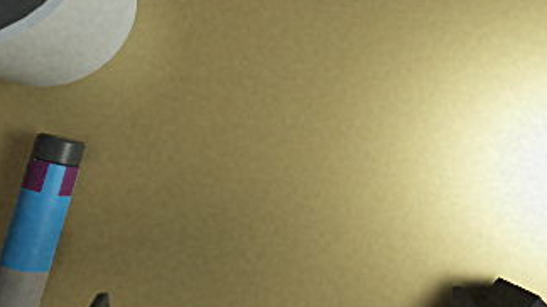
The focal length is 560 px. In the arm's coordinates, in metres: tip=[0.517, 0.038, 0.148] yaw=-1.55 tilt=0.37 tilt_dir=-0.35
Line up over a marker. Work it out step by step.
Marker: at (27, 250)
Spot straight below the gripper: (251, 239)
Gap right in the picture ≈ -0.081 m
Gap up in the picture ≈ 0.003 m
Picture right, in the arm's axes = (cos(yaw), sin(yaw)) = (cos(-1.55), sin(-1.55)) = (0.021, -1.000)
Picture up, in the arm's axes = (-sin(yaw), cos(yaw)) = (1.000, 0.021)
Move = gap right · picture right + gap up · picture up = -0.081 · (0.021, -1.000) + 0.003 · (1.000, 0.021) = (0.001, 0.081) m
Goal = tip + move = (0.517, 0.038) + (0.001, 0.081) = (0.518, 0.119) m
Length of the move = √(0.001² + 0.081²) = 0.081 m
Lined up before moving (within 0.02 m)? 0.081 ≥ 0.02, so no
